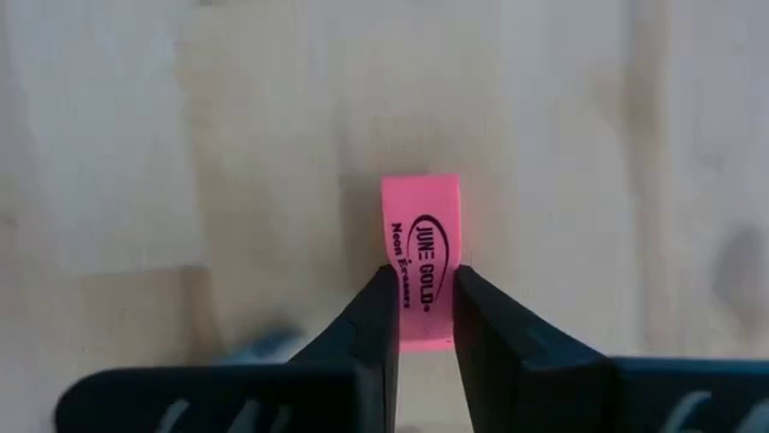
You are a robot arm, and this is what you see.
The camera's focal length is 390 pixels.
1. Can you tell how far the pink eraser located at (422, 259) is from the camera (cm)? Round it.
It's 10 cm away.
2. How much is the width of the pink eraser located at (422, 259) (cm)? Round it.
Close to 2 cm.
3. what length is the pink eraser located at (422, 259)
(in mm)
It's 45 mm long.
